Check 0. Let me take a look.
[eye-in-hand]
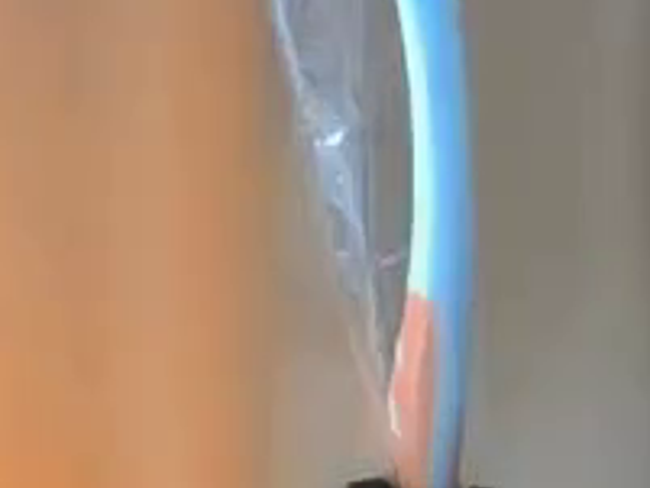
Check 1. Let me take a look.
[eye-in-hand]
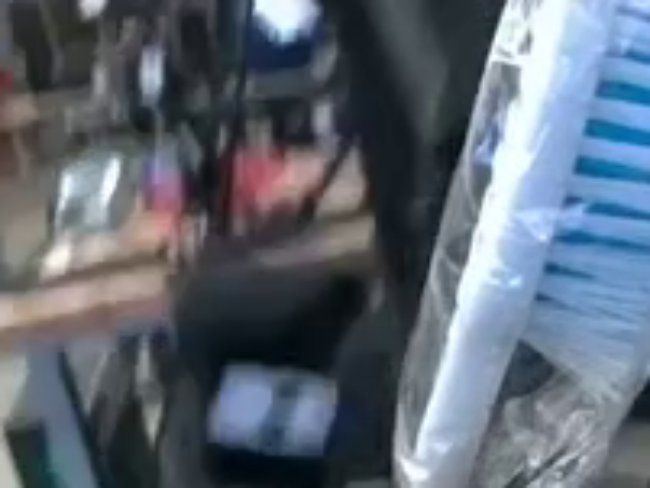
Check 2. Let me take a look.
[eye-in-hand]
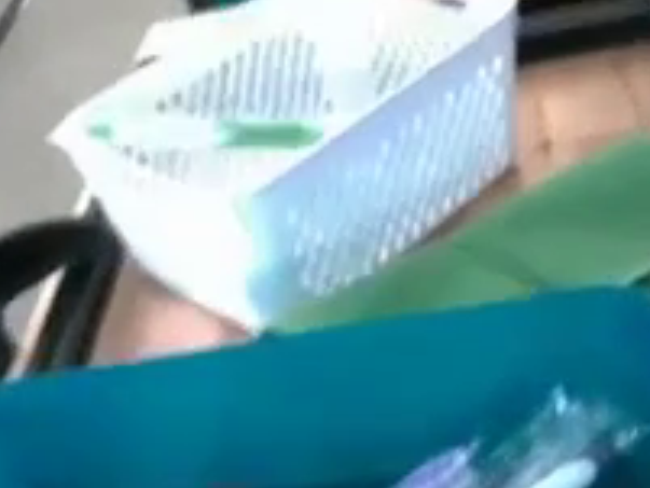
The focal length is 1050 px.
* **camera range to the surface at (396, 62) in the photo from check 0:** 210 millimeters.
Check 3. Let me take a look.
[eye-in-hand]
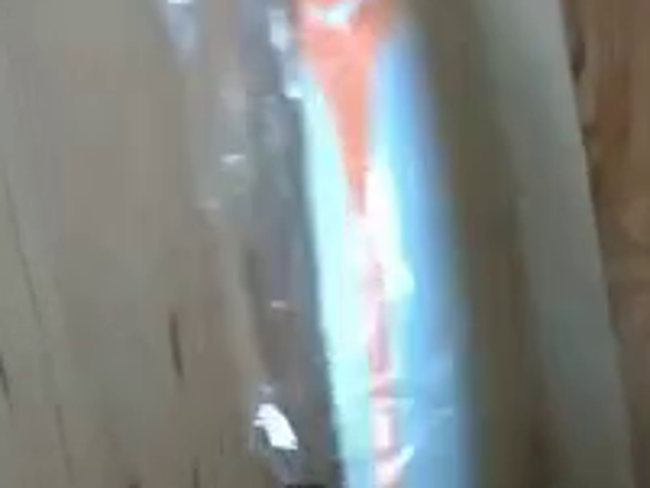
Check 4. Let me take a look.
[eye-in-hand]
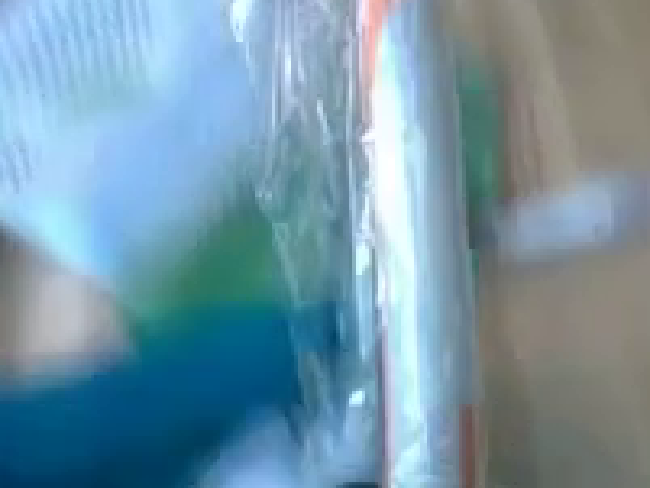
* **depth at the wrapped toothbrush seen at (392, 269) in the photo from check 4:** 104 millimeters.
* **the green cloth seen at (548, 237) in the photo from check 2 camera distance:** 473 millimeters.
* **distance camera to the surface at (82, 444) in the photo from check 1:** 1726 millimeters.
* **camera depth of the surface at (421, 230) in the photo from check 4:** 105 millimeters.
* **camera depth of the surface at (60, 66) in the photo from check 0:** 227 millimeters.
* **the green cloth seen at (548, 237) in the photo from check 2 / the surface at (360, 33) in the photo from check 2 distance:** 180 millimeters.
